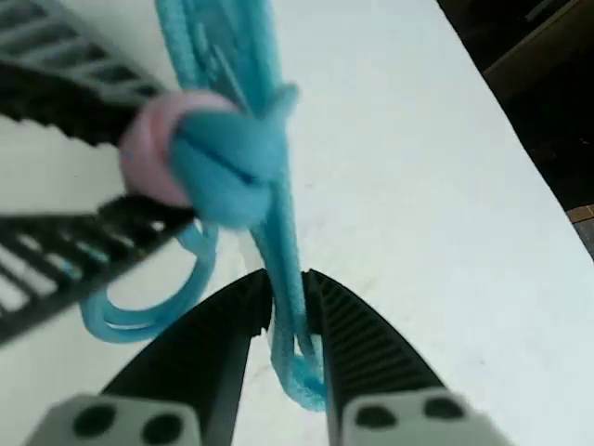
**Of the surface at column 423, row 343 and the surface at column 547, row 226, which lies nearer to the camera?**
Going with the surface at column 423, row 343.

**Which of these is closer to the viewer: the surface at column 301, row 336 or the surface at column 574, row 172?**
I'd say the surface at column 301, row 336.

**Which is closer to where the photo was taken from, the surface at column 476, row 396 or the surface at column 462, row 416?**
I'd say the surface at column 462, row 416.

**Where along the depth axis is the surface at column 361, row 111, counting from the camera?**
Roughly 40.7 cm.

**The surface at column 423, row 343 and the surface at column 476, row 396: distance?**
Around 6.5 cm, point to point.

